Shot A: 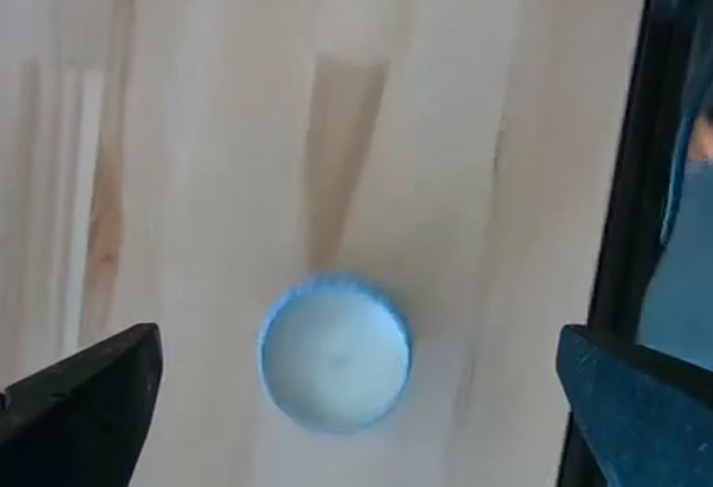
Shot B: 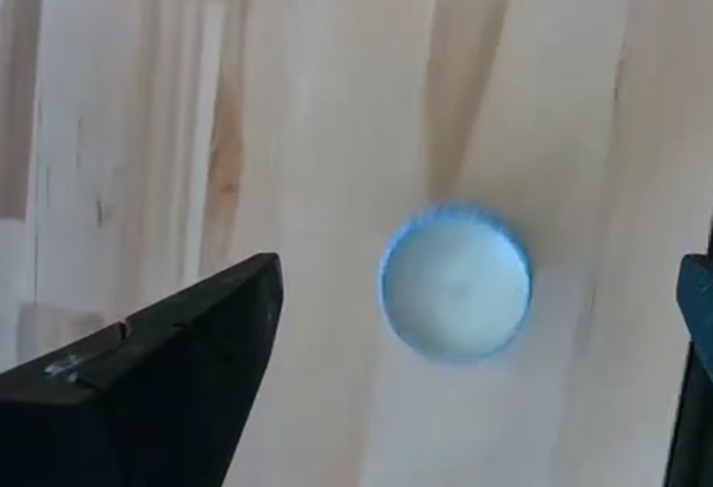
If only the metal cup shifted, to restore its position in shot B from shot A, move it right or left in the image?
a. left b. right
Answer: b
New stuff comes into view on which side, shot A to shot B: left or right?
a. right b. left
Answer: b
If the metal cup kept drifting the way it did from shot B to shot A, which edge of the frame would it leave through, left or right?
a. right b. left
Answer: b
